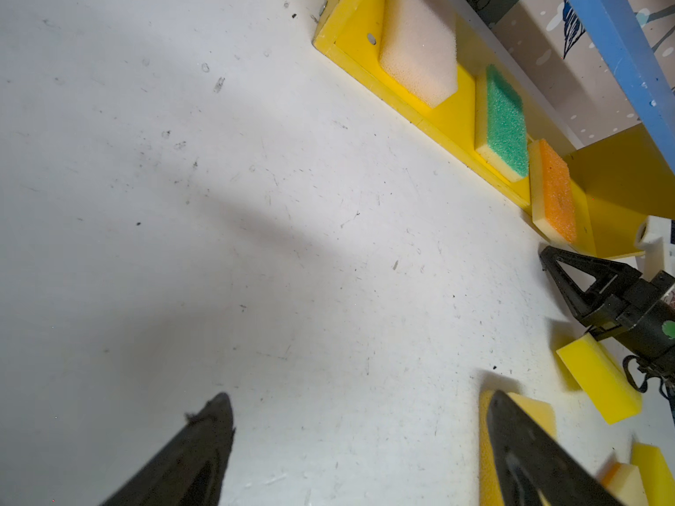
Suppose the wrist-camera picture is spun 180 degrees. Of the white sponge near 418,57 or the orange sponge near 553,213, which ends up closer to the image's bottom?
the white sponge

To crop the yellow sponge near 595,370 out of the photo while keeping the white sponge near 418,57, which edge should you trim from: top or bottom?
bottom

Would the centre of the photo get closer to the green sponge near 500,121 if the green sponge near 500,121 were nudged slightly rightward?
no

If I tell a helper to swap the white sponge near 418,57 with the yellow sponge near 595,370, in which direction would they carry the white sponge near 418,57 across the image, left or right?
right

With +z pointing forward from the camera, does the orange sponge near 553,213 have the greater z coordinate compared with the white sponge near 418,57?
yes

